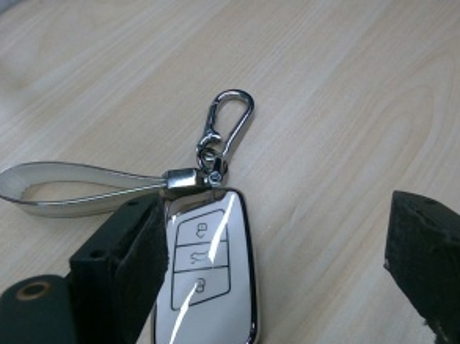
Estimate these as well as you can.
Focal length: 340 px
Picture a shutter sliding down over the image from the top. Which gets covered first: the chrome carabiner or the white key fob?
Answer: the chrome carabiner
If you rotated this photo by 180 degrees, would the white key fob be the higher of the two, compared with the chrome carabiner?
Answer: yes
